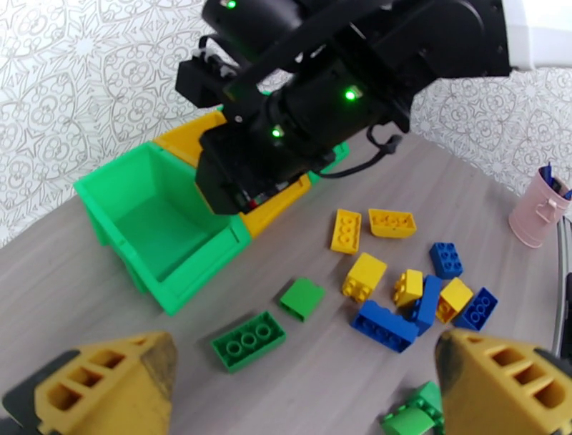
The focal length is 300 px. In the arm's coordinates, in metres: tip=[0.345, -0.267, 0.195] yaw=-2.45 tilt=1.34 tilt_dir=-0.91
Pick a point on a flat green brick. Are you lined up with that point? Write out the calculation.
Flat green brick: at (249, 340)
Spot straight below the gripper: (276, 421)
Error right in the image ≈ -0.028 m
Error up in the image ≈ 0.076 m
Image right, in the arm's axes = (cos(yaw), sin(yaw)) = (cos(-2.45), sin(-2.45)) = (-0.770, -0.638)
Image up, in the arm's axes = (-sin(yaw), cos(yaw)) = (0.638, -0.770)
Move = error right × image right + error up × image up = -0.028 × (-0.770, -0.638) + 0.076 × (0.638, -0.770) = (0.070, -0.041) m
New position = tip + move = (0.345, -0.267) + (0.070, -0.041) = (0.415, -0.308) m
Distance to move = √(0.070² + (-0.041)²) = 0.081 m
Lined up (within 0.02 m)? 0.081 ≥ 0.02, so no
